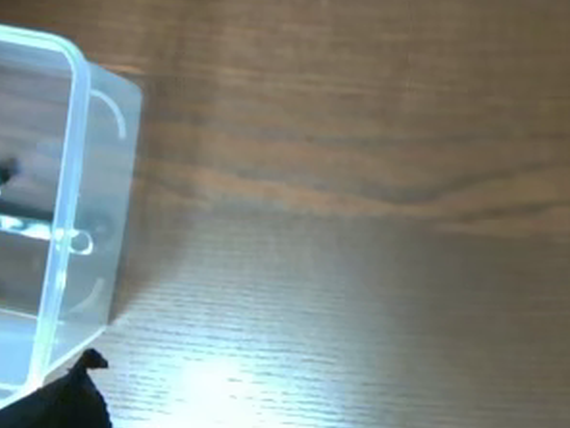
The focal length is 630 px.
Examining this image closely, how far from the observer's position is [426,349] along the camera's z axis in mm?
391

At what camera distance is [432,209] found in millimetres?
384

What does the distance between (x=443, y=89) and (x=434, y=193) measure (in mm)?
65

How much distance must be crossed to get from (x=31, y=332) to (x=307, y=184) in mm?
203

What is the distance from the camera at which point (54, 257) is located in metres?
0.323

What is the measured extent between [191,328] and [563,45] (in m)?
0.296

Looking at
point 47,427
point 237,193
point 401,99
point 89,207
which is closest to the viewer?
point 47,427

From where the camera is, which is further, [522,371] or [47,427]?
[522,371]

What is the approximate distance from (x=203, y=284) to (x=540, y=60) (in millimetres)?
255

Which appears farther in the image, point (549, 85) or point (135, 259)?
point (135, 259)

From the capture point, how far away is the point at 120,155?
1.303 feet

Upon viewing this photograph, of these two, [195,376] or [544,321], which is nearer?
[544,321]

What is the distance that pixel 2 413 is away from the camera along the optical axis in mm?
85

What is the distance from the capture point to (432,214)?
38.4cm

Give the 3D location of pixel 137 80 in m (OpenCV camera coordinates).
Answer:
(-0.091, -0.085, 0.417)

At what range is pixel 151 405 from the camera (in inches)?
16.88

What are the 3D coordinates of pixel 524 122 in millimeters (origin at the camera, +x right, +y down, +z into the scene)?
(149, -57, 369)

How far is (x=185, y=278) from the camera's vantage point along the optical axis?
0.418 metres

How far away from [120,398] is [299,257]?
14.9 cm

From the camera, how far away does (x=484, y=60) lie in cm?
37.1

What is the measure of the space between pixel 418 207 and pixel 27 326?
0.863 ft

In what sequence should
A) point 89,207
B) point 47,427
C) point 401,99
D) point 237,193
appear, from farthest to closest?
point 237,193 > point 401,99 > point 89,207 > point 47,427

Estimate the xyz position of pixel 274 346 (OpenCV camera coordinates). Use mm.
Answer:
(-5, 84, 410)
